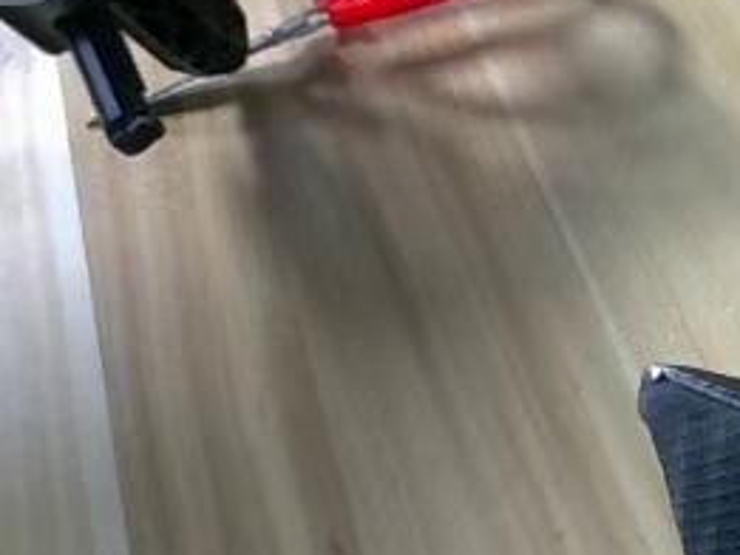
In this image, which is closer: the spot at x=664, y=414 or the spot at x=350, y=168? the spot at x=664, y=414
How much is the distance from the spot at x=282, y=32 to the spot at x=228, y=440? around 14.5 centimetres
please estimate depth for the spot at x=250, y=210 around 32.3 centimetres
